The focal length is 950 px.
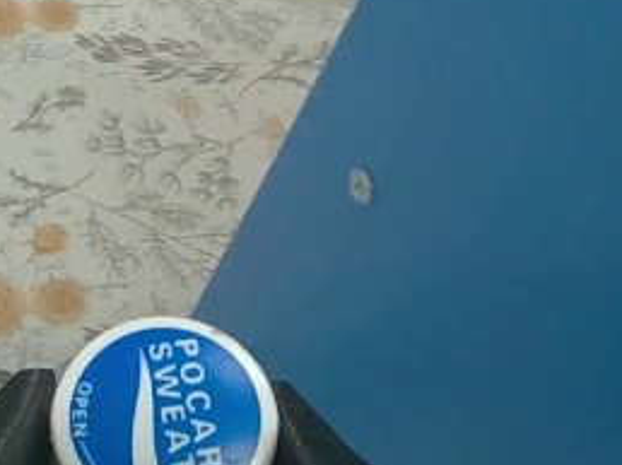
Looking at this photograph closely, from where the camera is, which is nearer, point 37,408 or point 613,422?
point 37,408

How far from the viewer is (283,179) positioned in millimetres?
313

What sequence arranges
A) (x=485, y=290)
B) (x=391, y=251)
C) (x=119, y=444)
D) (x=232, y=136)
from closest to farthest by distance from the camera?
(x=119, y=444), (x=485, y=290), (x=391, y=251), (x=232, y=136)

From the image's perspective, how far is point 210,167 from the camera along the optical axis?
1.905ft

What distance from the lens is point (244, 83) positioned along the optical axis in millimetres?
620

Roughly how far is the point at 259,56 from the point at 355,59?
1.256 ft

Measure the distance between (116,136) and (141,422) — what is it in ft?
1.54

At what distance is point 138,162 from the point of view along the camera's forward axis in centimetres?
56.6

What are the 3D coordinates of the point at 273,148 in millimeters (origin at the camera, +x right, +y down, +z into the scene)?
(-25, -53, 603)

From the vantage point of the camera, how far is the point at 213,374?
0.12 m

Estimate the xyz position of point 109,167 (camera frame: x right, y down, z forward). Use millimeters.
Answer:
(-120, -39, 557)

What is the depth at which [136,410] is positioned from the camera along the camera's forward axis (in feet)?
0.38

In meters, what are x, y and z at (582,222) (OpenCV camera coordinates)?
(0.054, -0.002, 0.201)

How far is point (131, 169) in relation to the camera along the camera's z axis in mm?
561

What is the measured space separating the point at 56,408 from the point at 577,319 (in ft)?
0.41

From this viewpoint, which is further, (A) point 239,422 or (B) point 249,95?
(B) point 249,95

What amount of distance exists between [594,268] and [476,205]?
3.7 cm

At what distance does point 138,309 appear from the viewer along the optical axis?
1.707ft

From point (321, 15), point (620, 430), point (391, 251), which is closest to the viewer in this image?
point (620, 430)

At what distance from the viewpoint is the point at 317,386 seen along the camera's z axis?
1.060 feet

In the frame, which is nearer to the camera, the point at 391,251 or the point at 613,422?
the point at 613,422

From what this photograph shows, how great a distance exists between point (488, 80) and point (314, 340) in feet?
0.42

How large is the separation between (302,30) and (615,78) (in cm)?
48.8
